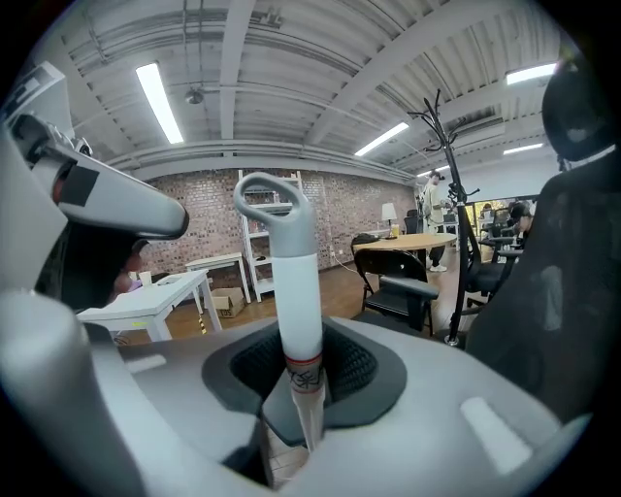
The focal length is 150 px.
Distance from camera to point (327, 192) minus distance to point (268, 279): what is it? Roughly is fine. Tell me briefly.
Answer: By about 0.7m.
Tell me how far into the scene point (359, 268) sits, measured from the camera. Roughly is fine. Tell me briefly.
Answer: It's about 0.9m away.
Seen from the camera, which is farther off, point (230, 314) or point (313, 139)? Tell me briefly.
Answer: point (313, 139)
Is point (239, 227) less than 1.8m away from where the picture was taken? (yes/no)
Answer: No.
